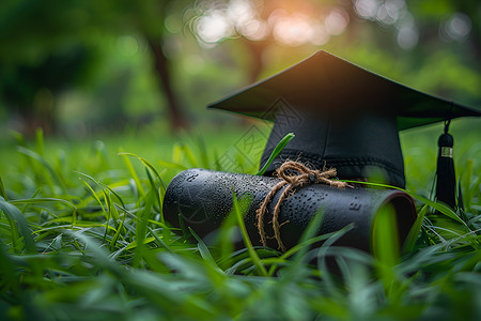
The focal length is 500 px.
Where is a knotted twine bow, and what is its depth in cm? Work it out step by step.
Location: (292, 181)
Edges: (258, 229), (323, 168)
Size in the image = √((323 − 258)² + (229 − 168)²) = 89 px
Actual size ≈ 8.1 cm
Depth = focal length × actual size / size in the image = 500 × 8.1 / 89 = 45.5 cm
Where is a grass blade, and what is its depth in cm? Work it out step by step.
Location: (276, 152)
Edges: (258, 174), (292, 133)
Size in the image = √((292 − 258)² + (174 − 133)²) = 53 px
Actual size ≈ 5.2 cm
Depth = focal length × actual size / size in the image = 500 × 5.2 / 53 = 49.1 cm
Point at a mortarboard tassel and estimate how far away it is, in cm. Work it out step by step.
Location: (446, 169)
Edges: (445, 122), (447, 204)
Size in the image = √((447 − 445)² + (204 − 122)²) = 82 px
Actual size ≈ 8.8 cm
Depth = focal length × actual size / size in the image = 500 × 8.8 / 82 = 53.7 cm
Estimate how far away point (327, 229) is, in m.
0.403
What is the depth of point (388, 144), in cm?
52.2
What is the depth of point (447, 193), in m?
0.533
